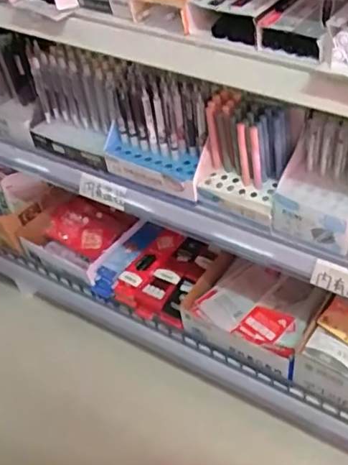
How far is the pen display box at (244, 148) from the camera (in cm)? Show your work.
Endpoints: (263, 99), (225, 210)
Real span: about 15.8 cm
Apparent span = sqrt((263 - 225)^2 + (210 - 99)^2) = 117 px
Focal length: about 520 px
Distance = focal length * real span / apparent span = 520 * 15.8 / 117 = 70.2 cm
